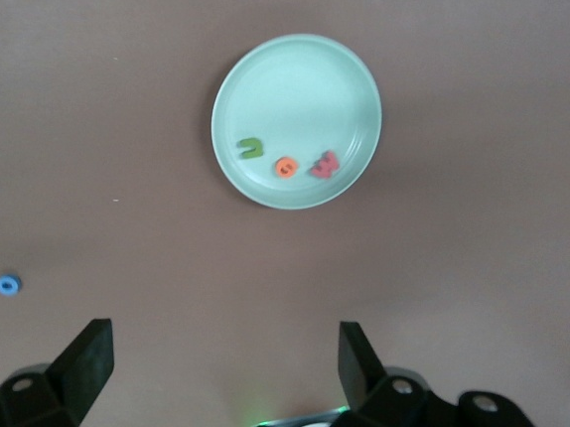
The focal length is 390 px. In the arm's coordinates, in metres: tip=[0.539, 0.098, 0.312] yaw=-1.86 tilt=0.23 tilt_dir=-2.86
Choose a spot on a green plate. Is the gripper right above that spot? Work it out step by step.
Green plate: pixel (296, 89)
Going straight down, the gripper lands at: (210, 160)
Error right in the picture ≈ 0.103 m
Error up in the picture ≈ 0.083 m
Picture right, in the arm's axes = (cos(yaw), sin(yaw)) = (cos(-1.86), sin(-1.86)) = (-0.285, -0.958)
Picture up, in the arm's axes = (-sin(yaw), cos(yaw)) = (0.958, -0.285)
Move = error right × picture right + error up × picture up = 0.103 × (-0.285, -0.958) + 0.083 × (0.958, -0.285) = (0.050, -0.122) m
Goal = tip + move = (0.539, 0.098) + (0.050, -0.122) = (0.589, -0.024) m
Length of the move = √(0.050² + (-0.122)²) = 0.132 m
Lined up (within 0.02 m)? 0.132 ≥ 0.02, so no
